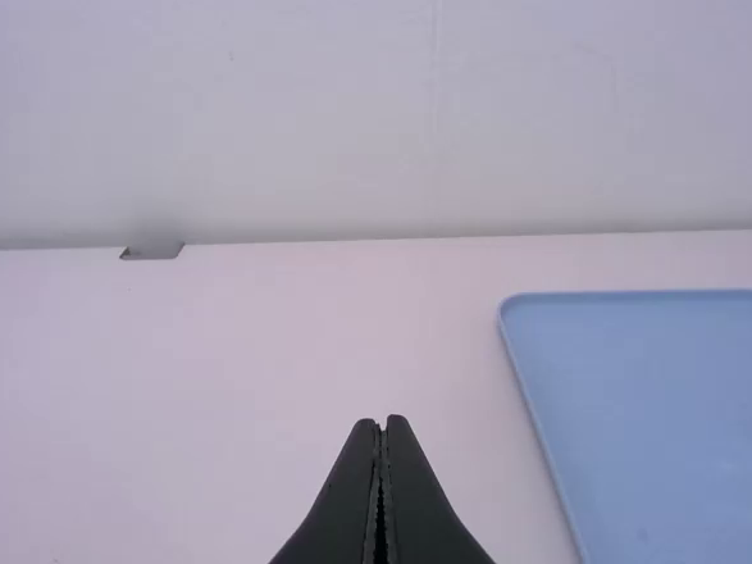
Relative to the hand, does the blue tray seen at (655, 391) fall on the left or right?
Right, no doubt.
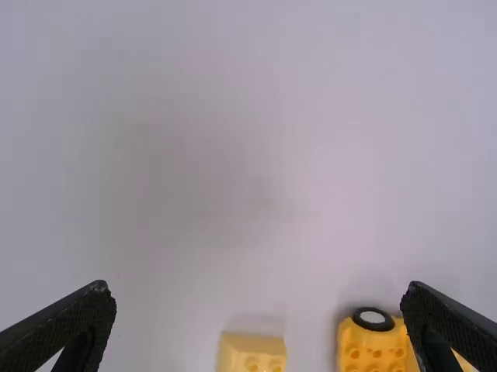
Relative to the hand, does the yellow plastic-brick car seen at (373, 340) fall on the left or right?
Right, no doubt.
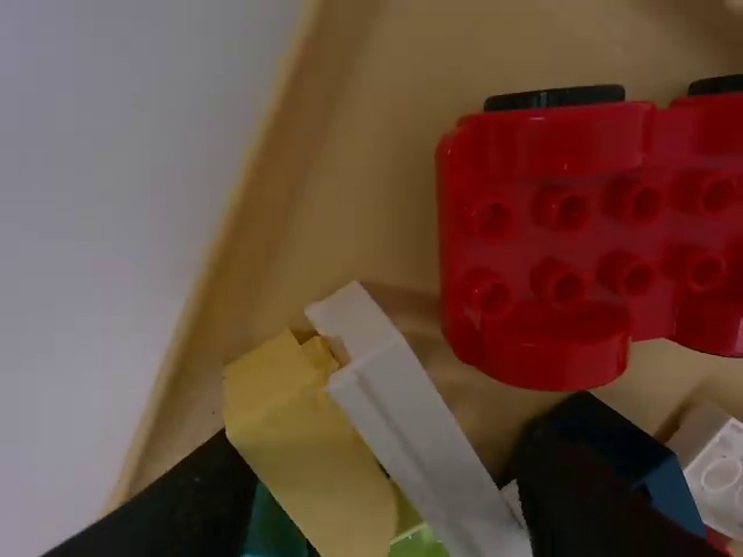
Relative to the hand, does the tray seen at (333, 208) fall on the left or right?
Left, no doubt.
